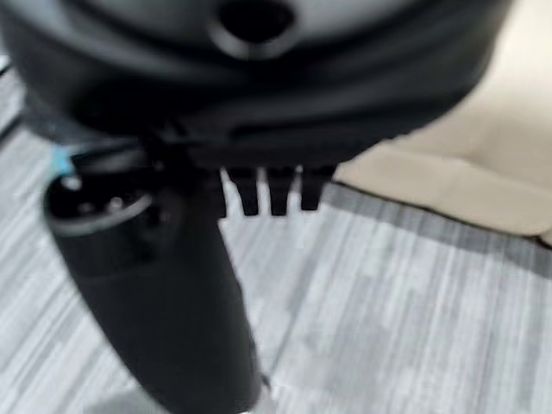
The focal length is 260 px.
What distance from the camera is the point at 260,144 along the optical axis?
6.2 cm

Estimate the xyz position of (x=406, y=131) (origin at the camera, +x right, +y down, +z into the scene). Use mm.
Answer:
(31, -20, 61)

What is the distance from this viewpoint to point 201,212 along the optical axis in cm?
8.2

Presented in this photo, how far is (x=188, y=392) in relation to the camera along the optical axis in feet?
0.34

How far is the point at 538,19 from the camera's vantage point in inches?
10.60

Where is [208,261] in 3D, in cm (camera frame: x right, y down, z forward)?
(-2.2, 1.5, 8.6)

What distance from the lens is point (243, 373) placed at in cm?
11.7

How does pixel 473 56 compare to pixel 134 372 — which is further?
pixel 134 372

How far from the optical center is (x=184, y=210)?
0.08m

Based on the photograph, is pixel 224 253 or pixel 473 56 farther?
pixel 224 253

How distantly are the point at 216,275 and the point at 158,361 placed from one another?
37 millimetres

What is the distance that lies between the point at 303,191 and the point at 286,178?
1.4 cm

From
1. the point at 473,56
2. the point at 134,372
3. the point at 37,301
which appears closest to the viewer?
the point at 473,56

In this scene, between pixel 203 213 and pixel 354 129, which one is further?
pixel 203 213

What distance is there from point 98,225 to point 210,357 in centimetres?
6.6

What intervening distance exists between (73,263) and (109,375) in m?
0.71

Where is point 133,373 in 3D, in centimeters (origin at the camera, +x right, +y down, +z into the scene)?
(-5.2, 5.8, 9.5)

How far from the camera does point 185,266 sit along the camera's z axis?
0.263 feet

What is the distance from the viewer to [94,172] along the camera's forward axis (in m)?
0.07

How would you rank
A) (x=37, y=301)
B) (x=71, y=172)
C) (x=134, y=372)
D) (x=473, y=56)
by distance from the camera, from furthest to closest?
(x=37, y=301) > (x=134, y=372) > (x=71, y=172) > (x=473, y=56)

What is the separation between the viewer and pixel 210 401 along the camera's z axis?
11.1 cm

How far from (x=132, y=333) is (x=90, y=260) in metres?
0.03

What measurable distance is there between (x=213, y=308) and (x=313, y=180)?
0.210ft
